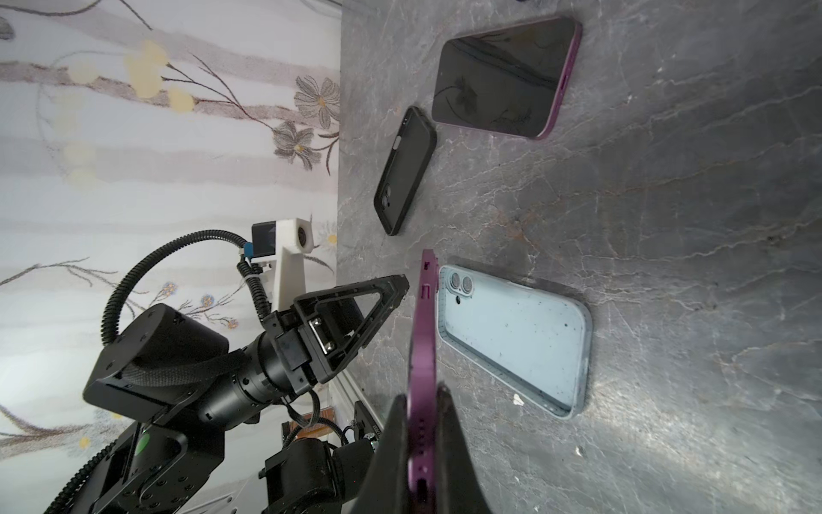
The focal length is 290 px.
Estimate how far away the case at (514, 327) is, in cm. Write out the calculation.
True size ≈ 7.9 cm
Edges: (499, 379), (526, 286)
Size in the image = sqrt((526 - 499)^2 + (379 - 286)^2) = 97 px
Distance from the camera = focal length * true size / size in the image = 290 * 7.9 / 97 = 23.6 cm
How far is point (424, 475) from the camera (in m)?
0.069
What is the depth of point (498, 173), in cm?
24.3
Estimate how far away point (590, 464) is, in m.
0.182
